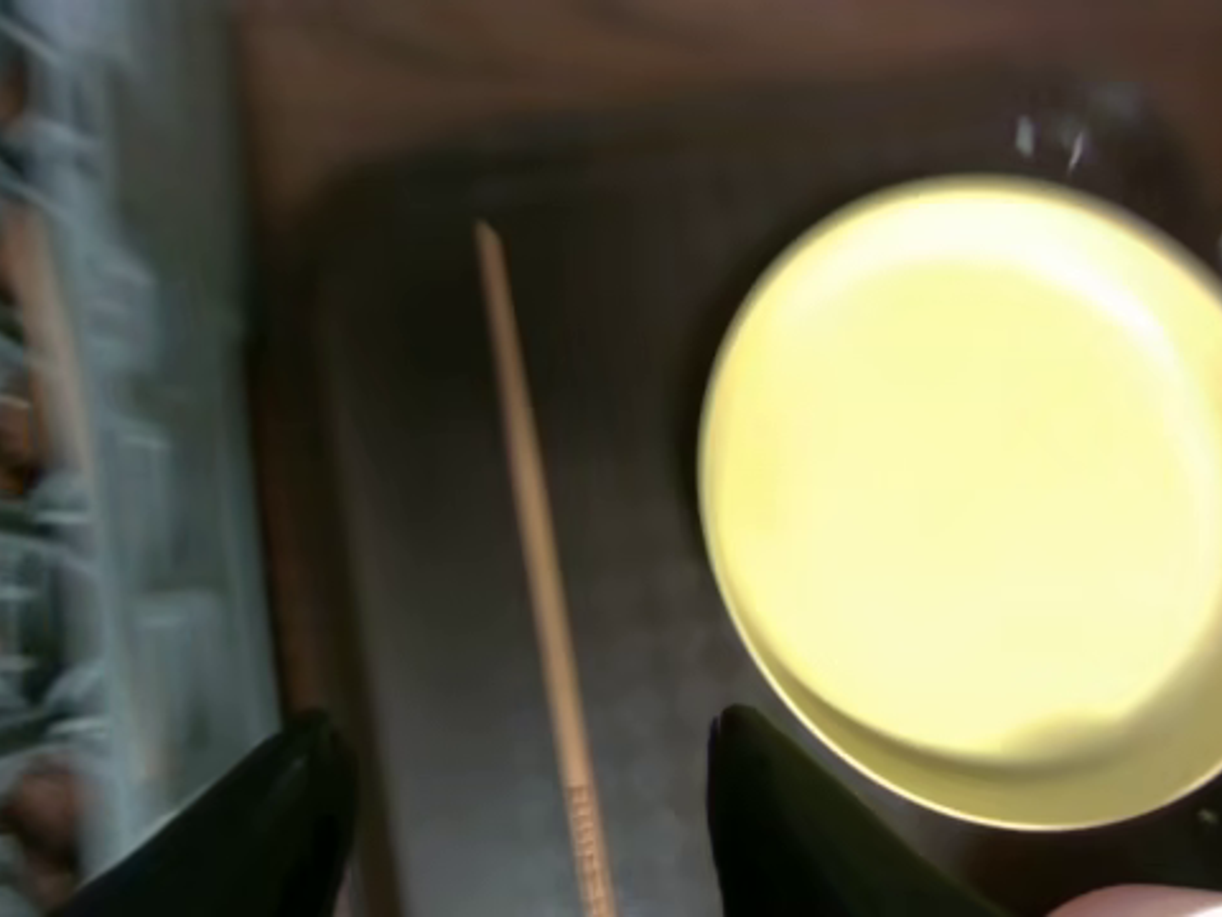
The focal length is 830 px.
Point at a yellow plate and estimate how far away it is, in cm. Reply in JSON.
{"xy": [1011, 508], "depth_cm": 25.2}
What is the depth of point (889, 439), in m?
0.253
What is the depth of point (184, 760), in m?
0.167
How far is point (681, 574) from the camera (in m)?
0.244
